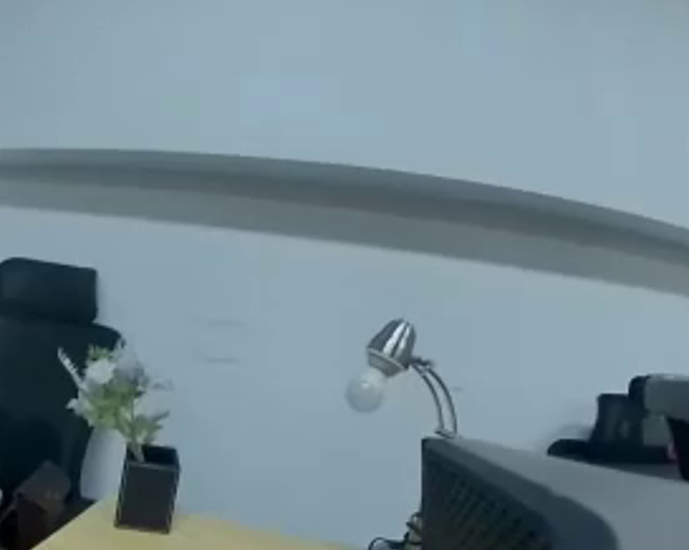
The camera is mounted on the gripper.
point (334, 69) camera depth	92.7 centimetres.
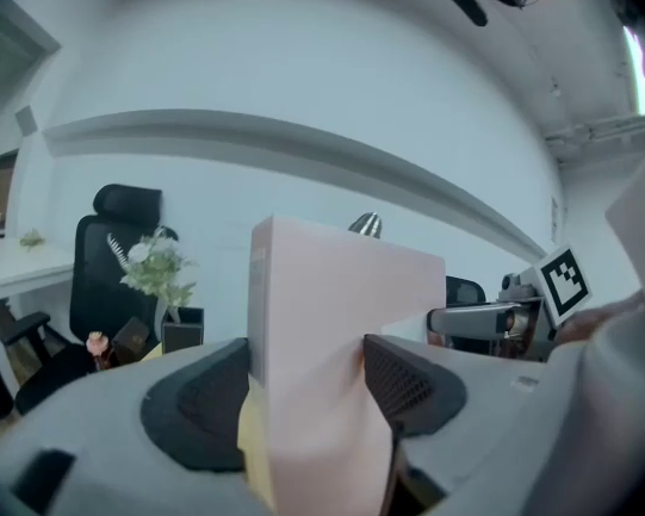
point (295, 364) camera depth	7.8 centimetres.
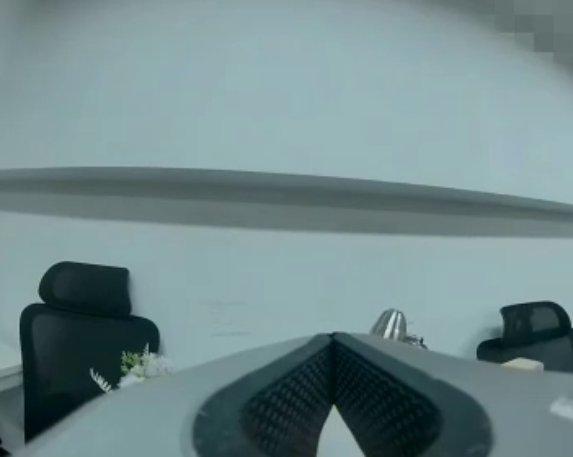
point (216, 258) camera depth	84.6 centimetres.
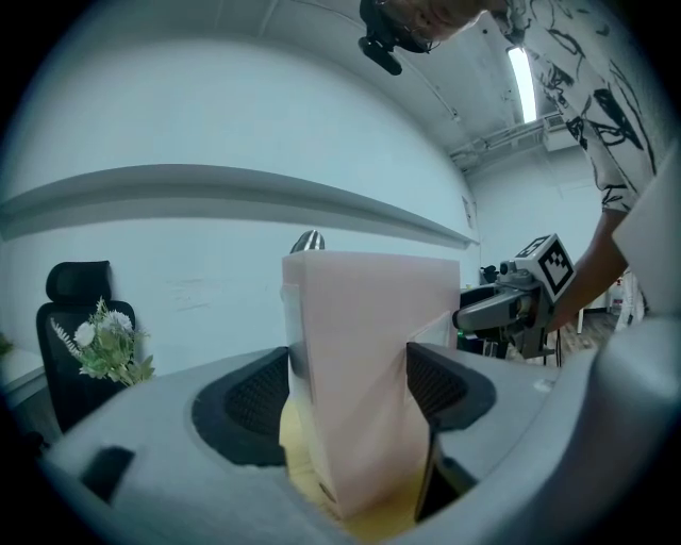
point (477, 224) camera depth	255.4 centimetres.
